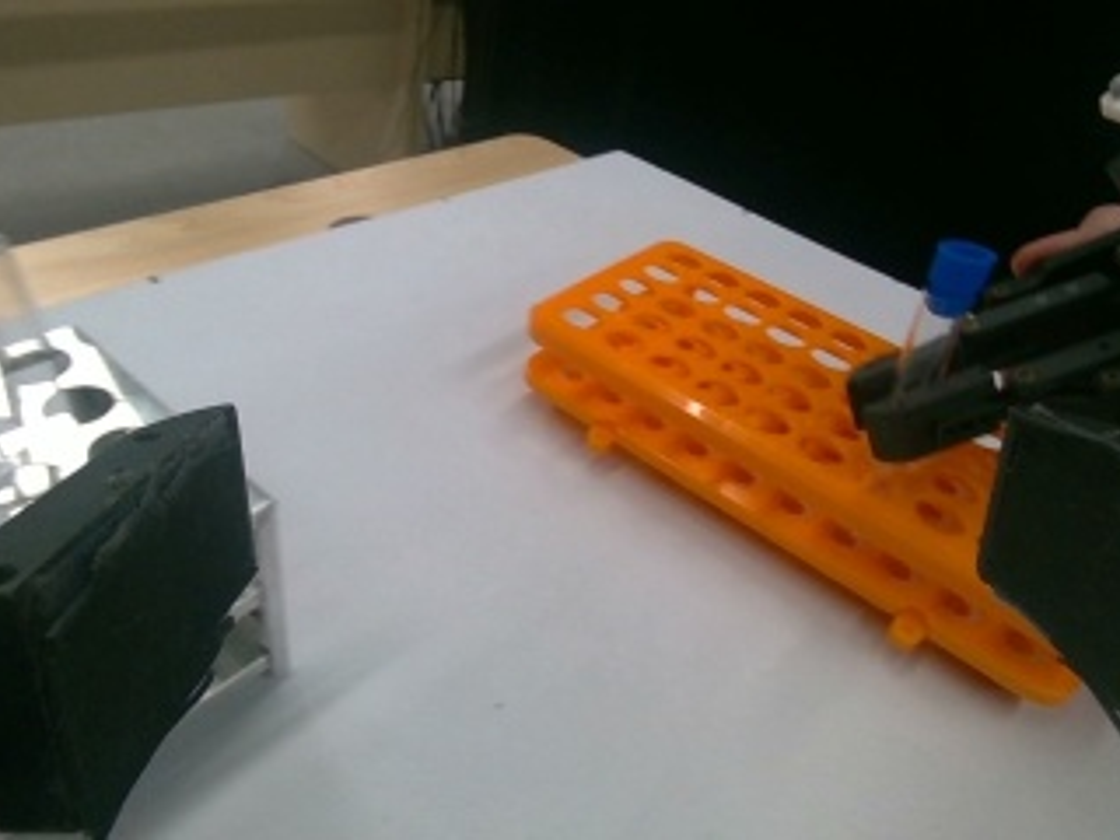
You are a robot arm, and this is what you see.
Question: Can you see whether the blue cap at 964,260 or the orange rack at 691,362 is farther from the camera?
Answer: The orange rack.

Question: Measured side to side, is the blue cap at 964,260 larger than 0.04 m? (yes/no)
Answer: No.

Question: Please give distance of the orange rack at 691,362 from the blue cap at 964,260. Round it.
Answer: 4 in.

